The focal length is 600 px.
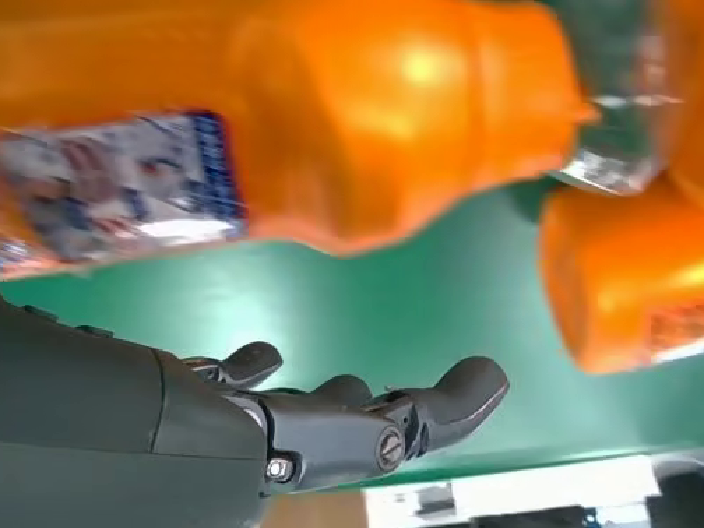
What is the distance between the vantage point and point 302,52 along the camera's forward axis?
16.8cm

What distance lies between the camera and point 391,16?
6.80 inches

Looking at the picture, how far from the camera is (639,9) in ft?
0.636

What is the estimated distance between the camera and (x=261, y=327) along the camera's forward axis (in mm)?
389

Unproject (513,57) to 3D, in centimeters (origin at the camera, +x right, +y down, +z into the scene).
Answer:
(5.1, -6.6, 19.0)

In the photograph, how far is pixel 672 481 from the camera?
3.358ft

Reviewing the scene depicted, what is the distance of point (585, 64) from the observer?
19.9 centimetres

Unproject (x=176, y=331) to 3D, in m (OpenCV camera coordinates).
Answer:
(-0.112, 0.043, 0.385)

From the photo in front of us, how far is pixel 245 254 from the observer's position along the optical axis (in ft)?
1.077

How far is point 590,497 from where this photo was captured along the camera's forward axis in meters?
0.820

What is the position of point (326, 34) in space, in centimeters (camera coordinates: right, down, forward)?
(-0.7, -6.5, 16.8)

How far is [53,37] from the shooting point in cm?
16.9
